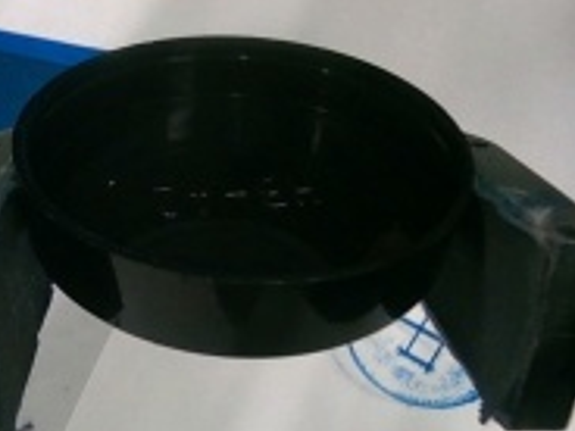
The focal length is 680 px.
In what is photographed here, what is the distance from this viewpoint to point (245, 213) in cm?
9.3

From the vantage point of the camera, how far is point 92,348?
0.174 metres

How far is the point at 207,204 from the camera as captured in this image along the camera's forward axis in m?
0.093

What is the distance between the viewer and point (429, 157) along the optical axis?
0.083 metres

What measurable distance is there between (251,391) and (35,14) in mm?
179

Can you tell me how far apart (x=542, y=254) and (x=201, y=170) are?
0.046m

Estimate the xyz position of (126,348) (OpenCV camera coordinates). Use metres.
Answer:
(-0.043, 0.035, 0.174)

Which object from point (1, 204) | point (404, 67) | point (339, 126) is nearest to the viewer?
point (1, 204)

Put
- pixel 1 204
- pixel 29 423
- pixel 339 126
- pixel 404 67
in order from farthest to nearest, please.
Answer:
pixel 404 67 → pixel 29 423 → pixel 339 126 → pixel 1 204

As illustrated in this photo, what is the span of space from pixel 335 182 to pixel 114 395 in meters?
0.103

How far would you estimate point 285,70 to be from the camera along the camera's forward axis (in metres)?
0.090

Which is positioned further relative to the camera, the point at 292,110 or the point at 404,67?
the point at 404,67

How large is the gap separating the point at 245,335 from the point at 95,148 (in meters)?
0.036

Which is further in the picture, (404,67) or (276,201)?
(404,67)

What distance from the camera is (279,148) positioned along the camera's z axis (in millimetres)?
93

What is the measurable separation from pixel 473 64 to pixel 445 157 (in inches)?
6.76

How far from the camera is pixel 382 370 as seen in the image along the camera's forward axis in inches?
6.80

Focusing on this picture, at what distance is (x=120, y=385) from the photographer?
168 millimetres

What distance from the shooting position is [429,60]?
0.795ft

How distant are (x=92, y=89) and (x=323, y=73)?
0.098ft

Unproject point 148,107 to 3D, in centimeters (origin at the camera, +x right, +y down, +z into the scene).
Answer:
(-1.8, -1.4, 8.8)

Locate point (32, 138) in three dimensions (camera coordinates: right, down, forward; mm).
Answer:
(-30, -9, 76)

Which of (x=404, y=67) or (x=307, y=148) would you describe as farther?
(x=404, y=67)
